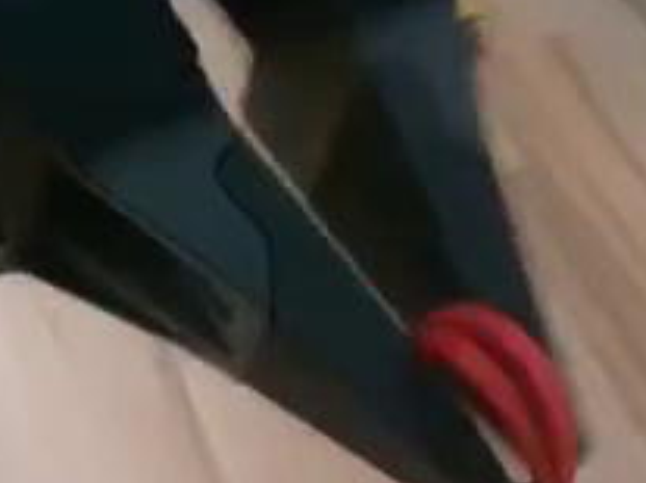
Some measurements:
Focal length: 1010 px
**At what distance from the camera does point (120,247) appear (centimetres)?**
about 12.2 cm

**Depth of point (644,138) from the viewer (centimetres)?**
about 34.3 cm

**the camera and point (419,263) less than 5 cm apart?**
nope

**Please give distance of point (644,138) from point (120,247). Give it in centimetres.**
about 26.1 cm

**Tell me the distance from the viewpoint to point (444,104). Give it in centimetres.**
about 12.3 cm

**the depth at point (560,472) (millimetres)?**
about 114 mm

